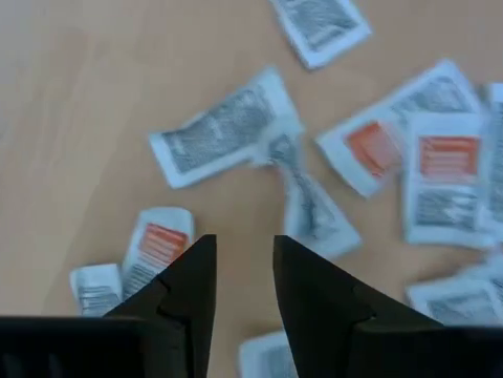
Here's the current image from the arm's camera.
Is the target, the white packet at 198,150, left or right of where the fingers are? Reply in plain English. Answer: To line up with the white packet at 198,150, the gripper must shift left.
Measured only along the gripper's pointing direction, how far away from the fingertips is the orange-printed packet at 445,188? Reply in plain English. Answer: The forward offset of the orange-printed packet at 445,188 from the gripper's fingertips along the approach axis is 32 millimeters.
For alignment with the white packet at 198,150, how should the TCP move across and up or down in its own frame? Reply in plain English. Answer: To center the white packet at 198,150 on the tool axis, the gripper moves 12 millimeters left and 21 millimeters up.
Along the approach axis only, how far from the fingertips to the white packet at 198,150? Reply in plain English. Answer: The axial distance from the jaws to the white packet at 198,150 is 49 millimeters.
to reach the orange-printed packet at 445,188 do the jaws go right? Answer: yes
